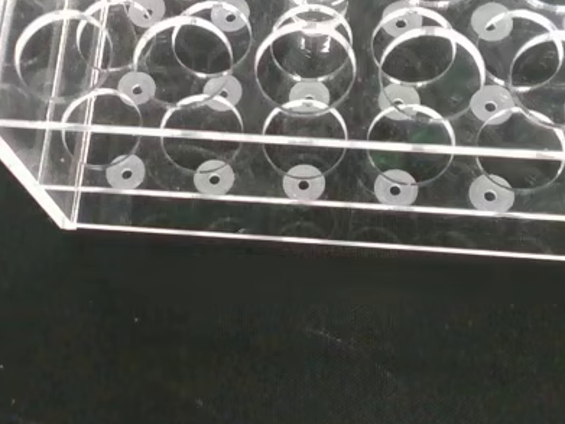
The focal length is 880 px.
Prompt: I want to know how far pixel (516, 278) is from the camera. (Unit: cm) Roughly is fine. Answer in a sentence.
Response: The estimated depth of pixel (516, 278) from the camera is 23 cm.

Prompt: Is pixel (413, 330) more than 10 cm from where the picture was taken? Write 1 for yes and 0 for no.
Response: 1

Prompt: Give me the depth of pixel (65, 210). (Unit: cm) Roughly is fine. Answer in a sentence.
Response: Pixel (65, 210) lies at roughly 22 cm from the camera.

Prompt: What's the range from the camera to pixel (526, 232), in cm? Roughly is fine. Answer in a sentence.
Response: In camera coordinates, pixel (526, 232) has a depth of 23 cm.

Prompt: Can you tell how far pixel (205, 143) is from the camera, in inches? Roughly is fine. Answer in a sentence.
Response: From where the picture was taken, pixel (205, 143) is about 9 in away.

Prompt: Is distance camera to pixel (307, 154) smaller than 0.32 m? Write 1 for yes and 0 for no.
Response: 1

